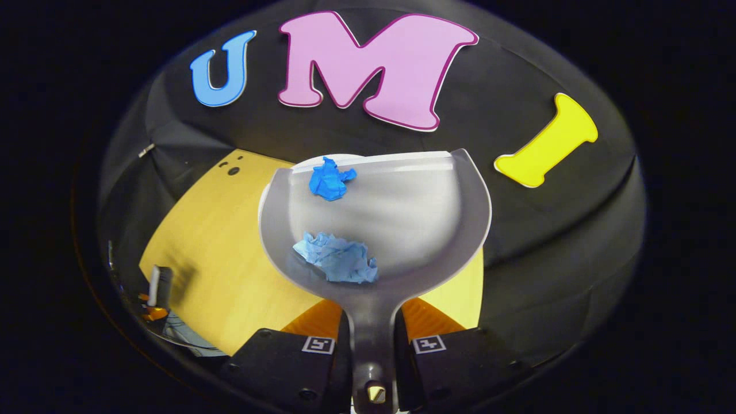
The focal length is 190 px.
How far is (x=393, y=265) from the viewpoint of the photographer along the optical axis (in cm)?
17.4

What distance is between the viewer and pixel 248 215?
428 mm

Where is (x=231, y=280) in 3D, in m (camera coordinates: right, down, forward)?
(-0.313, 0.178, 0.304)

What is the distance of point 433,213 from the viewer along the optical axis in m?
0.19

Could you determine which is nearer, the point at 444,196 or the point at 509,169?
the point at 444,196

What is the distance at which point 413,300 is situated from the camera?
12.1 centimetres

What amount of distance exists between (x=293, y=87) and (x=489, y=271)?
1015mm

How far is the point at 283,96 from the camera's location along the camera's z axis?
32.5 cm

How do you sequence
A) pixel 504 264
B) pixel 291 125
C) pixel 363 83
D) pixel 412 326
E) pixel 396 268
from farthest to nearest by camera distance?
pixel 504 264, pixel 291 125, pixel 363 83, pixel 396 268, pixel 412 326

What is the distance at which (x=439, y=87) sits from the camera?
0.24 meters

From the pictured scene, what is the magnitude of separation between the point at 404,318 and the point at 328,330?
0.05 meters

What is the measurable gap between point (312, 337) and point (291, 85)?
46.9cm

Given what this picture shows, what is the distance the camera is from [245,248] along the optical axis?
0.36 meters

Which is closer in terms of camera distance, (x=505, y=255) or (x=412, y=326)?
(x=412, y=326)

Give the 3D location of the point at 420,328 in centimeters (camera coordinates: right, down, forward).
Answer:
(2.9, 7.5, 8.2)

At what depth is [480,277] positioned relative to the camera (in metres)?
0.40

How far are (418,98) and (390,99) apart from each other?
0.06 meters

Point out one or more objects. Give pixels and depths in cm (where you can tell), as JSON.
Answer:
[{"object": "darker blue wad", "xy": [329, 179]}, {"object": "dustpan", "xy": [402, 218], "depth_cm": 19.3}, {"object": "pale blue paper wad", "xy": [338, 261]}]
